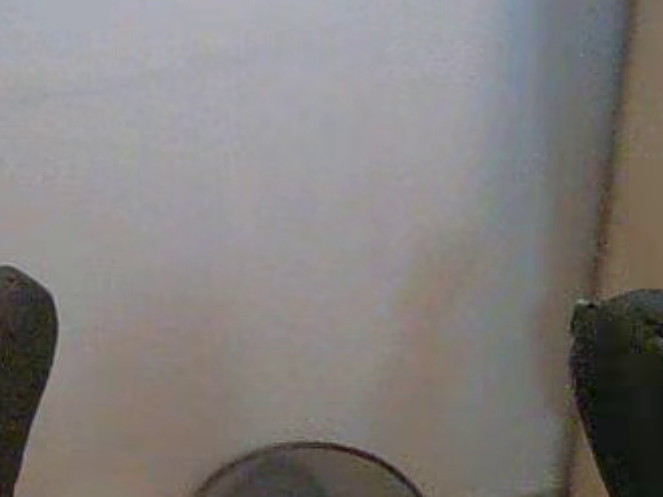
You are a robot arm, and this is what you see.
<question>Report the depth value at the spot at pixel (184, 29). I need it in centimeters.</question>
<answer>Maybe 61.2 cm.</answer>
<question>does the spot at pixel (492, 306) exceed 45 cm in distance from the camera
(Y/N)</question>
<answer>Y</answer>
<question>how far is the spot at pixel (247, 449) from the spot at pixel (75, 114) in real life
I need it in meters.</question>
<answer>approx 0.392 m</answer>
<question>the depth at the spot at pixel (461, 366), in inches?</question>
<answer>I'd estimate 33.5 in.</answer>
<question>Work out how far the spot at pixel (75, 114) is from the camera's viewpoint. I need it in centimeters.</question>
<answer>That's 61.9 cm.</answer>
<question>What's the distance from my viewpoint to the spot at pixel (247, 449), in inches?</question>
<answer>The depth is 32.7 in.</answer>
